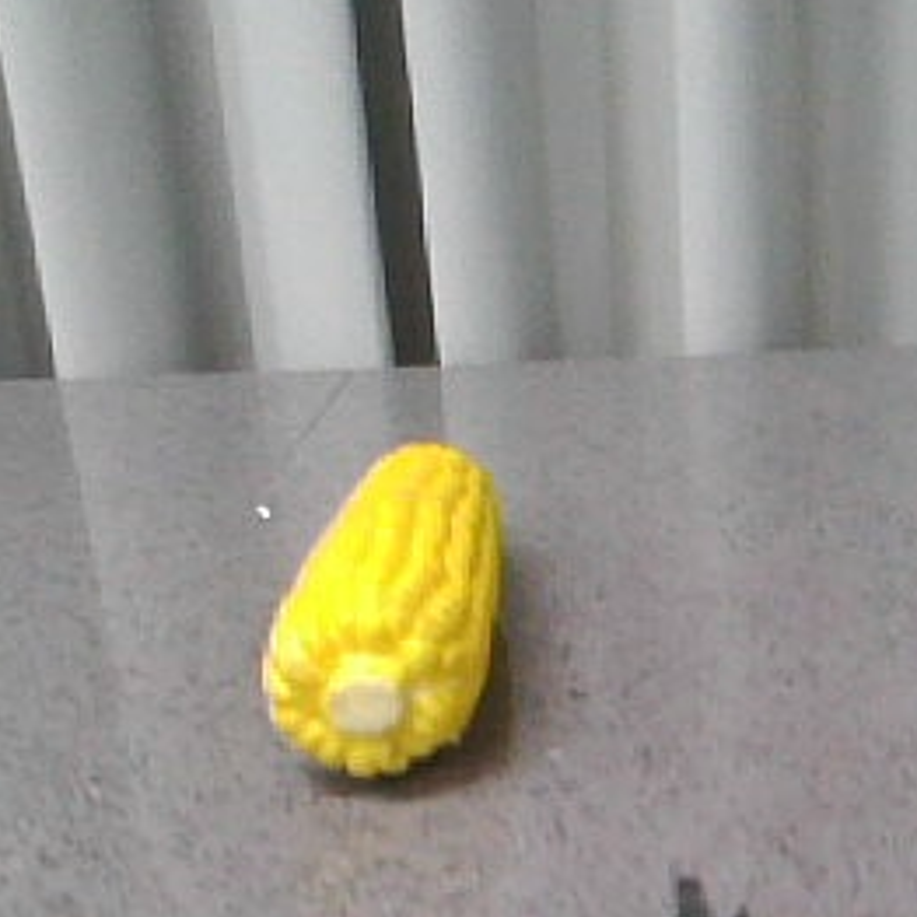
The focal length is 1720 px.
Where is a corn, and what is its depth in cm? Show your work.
Position in the image: (376, 656)
Edges: (300, 577), (493, 641)
Size in pixels = sqrt((493 - 300)^2 + (641 - 577)^2) = 203 px
Actual size: about 4.9 cm
Depth = focal length * actual size / size in pixels = 1720 * 4.9 / 203 = 41.5 cm
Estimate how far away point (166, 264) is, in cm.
79.0
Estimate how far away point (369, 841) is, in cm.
37.3
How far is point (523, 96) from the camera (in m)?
0.752
